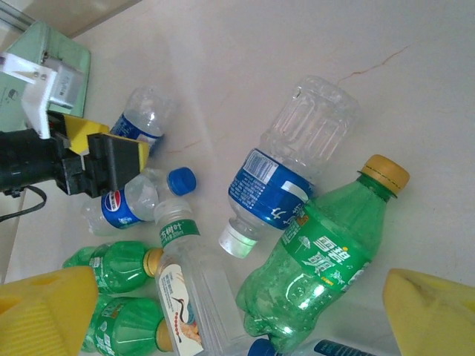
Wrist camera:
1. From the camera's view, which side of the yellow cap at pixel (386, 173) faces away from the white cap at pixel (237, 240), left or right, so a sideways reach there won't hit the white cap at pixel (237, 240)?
Right.
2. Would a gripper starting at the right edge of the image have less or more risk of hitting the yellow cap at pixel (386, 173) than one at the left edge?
More.
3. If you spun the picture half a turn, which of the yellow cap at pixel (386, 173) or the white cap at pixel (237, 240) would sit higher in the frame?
The white cap.
